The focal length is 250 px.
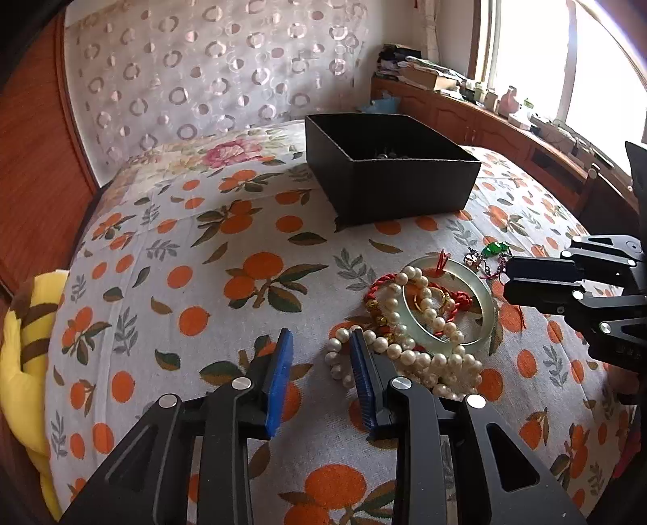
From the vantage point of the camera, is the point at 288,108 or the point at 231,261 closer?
the point at 231,261

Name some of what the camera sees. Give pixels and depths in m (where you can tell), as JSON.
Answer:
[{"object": "pearl strand", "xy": [413, 355]}, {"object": "orange-print bedspread", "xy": [194, 283], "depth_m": 0.156}]

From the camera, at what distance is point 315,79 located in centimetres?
156.6

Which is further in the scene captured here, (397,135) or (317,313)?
(397,135)

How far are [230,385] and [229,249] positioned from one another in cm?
12.3

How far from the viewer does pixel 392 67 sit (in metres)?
1.483

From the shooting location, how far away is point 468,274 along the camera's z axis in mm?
161

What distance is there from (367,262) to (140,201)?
26.8 centimetres

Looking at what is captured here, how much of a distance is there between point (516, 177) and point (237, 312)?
17.63 inches

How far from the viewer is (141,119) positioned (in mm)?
1232

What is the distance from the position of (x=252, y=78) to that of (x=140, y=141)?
1.004 meters

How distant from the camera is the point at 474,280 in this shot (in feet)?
0.521

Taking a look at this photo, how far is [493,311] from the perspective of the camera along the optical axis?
142 mm

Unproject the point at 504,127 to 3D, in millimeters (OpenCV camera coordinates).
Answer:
(990, -806, 903)

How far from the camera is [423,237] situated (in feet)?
0.617

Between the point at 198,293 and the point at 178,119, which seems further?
the point at 178,119

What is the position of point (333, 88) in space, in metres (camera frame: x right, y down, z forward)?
(0.086, -1.567, 1.656)

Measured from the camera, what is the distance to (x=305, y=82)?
156.9cm
